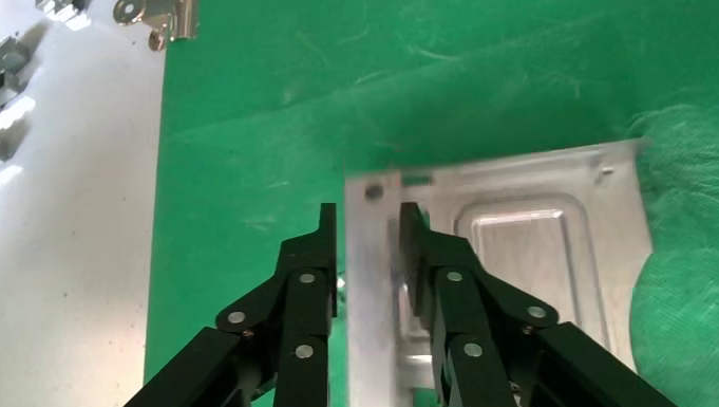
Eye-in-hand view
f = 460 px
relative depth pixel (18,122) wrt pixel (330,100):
9.5 in.
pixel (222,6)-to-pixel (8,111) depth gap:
8.2 in.
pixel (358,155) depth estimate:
9.1 in.
